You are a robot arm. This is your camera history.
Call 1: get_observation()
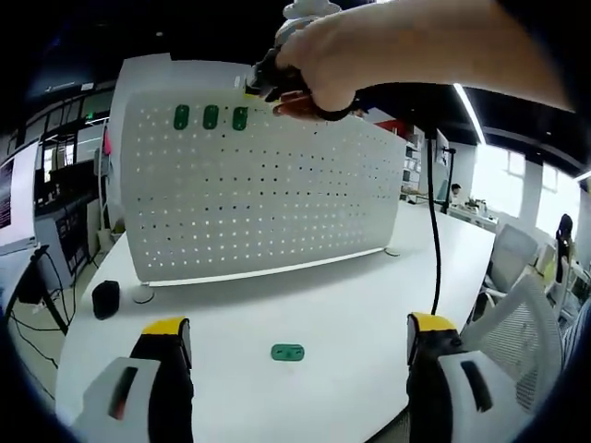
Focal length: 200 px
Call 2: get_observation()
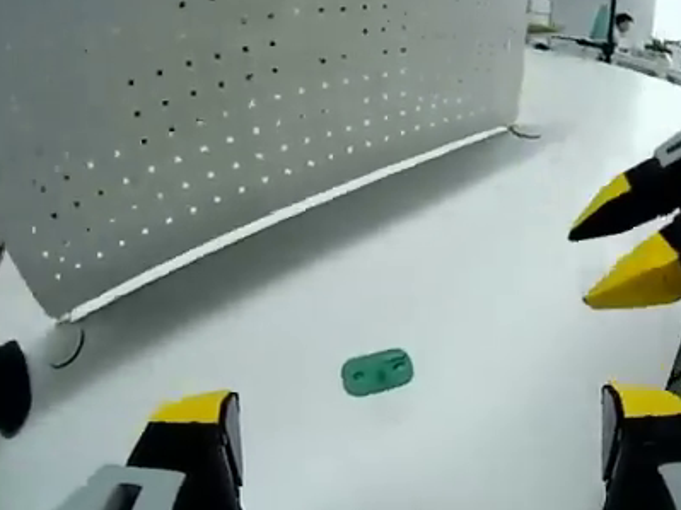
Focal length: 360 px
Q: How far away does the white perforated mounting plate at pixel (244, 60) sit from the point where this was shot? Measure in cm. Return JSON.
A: {"result_cm": 27.5}
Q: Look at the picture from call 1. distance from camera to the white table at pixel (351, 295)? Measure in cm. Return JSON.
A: {"result_cm": 37.2}
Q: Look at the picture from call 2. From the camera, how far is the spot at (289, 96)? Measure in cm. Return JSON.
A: {"result_cm": 31.6}
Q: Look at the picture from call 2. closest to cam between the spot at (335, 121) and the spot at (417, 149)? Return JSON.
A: {"result": "spot at (335, 121)"}
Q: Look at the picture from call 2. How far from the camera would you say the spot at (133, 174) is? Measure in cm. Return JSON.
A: {"result_cm": 27.0}
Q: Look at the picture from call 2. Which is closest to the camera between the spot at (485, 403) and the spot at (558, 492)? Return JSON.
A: {"result": "spot at (558, 492)"}
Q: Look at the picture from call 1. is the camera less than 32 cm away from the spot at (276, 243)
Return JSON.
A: {"result": false}
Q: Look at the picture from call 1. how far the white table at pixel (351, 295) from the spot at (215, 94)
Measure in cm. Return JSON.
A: {"result_cm": 45.8}
